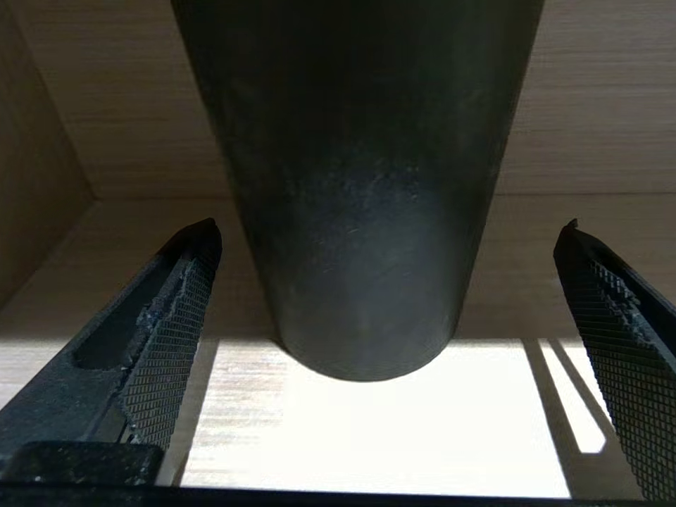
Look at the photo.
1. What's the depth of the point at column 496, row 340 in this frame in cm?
14.5 centimeters, roughly.
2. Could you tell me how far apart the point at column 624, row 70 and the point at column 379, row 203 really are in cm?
About 14.1 centimeters.
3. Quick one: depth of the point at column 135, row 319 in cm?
The point at column 135, row 319 sits about 8.9 centimeters away.
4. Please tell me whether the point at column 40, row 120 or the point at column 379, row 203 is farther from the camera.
The point at column 40, row 120 is further.
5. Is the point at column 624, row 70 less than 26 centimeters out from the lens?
yes
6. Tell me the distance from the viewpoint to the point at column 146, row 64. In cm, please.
Maybe 17.4 centimeters.
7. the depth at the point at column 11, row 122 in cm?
Somewhere near 16.2 centimeters.
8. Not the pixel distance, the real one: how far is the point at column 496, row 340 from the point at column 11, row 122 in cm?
I get 18.1 centimeters.
